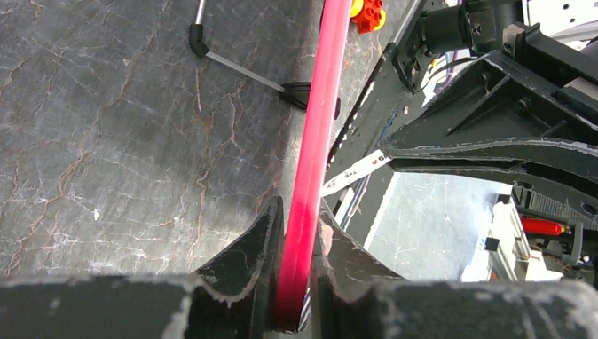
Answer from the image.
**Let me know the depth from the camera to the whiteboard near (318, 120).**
4.3 inches.

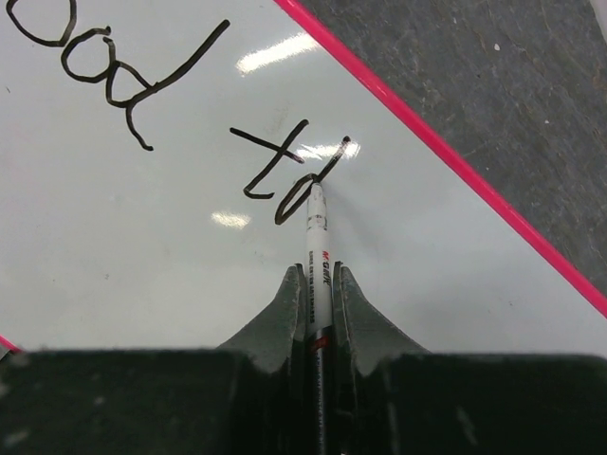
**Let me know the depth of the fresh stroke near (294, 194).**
7.6 inches.

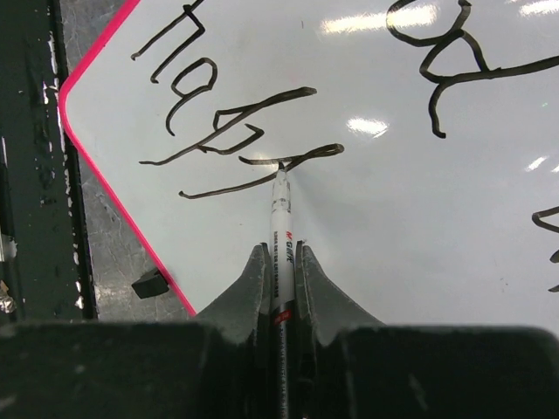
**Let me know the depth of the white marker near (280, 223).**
6.1 inches.

